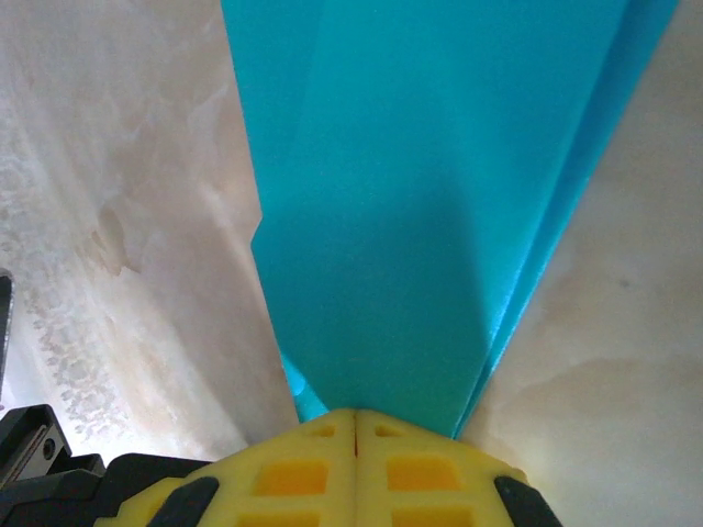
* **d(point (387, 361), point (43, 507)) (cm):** 8.2
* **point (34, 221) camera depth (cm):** 25.4
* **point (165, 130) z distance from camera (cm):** 11.3
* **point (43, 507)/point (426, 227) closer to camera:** point (426, 227)
